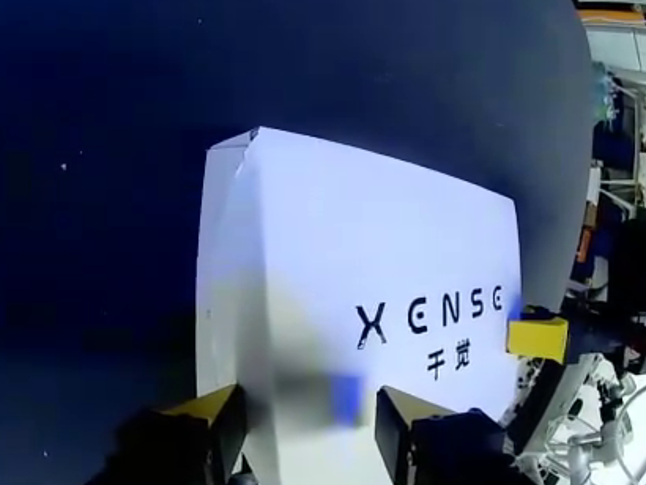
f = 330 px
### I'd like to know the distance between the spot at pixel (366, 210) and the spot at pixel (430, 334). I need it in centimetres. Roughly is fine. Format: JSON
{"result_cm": 6}

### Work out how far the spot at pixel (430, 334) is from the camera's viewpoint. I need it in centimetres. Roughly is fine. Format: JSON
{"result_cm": 13}

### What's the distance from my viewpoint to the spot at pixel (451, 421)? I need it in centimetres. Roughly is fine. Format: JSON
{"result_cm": 7}

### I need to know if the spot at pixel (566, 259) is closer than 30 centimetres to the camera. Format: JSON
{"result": false}

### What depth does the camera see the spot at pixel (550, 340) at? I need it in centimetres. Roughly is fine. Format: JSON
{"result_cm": 15}

